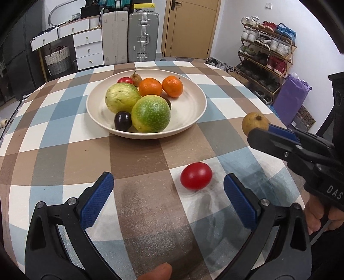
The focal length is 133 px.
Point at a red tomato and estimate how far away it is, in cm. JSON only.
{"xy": [196, 176], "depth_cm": 11.6}
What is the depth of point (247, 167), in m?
0.156
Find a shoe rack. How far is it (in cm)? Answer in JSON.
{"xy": [266, 56], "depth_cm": 96.5}
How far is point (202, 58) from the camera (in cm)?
213.2
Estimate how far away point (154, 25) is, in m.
1.106
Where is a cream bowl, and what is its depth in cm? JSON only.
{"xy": [193, 101], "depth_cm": 23.1}
